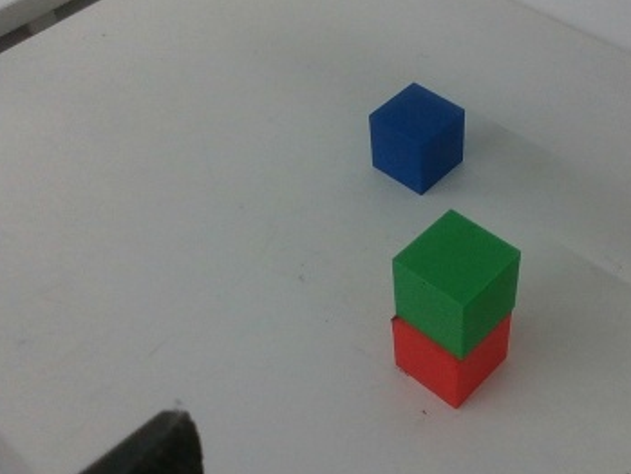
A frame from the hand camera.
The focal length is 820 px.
Question: How long would a straight line from the blue cube at (418, 134) to the surface at (360, 225) be (cm)?
Answer: ~8 centimeters

Question: What is the Euclidean distance between the surface at (47, 187) and the surface at (37, 382) (cm)?
Answer: ~17 centimeters

Question: Distance from the surface at (297, 170) to the surface at (76, 18) (cm)?
Answer: ~29 centimeters

Question: Guess how far the surface at (490, 24) is from the lens. Report lengths in cm.
Answer: ~72 centimeters

Question: What's the distance to the blue cube at (418, 134) from the camera position (cm)?
Answer: ~56 centimeters

Question: Which of the surface at (76, 18) and the surface at (47, 187) is at the greater distance from the camera?
Answer: The surface at (76, 18)

